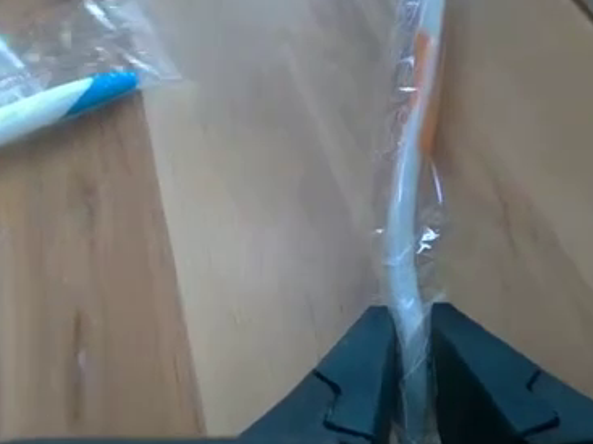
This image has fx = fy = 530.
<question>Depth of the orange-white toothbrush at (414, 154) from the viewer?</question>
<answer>13.4 centimeters</answer>
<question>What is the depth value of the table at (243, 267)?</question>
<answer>12.6 centimeters</answer>
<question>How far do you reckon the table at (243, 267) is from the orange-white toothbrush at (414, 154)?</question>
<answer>5.2 centimeters</answer>
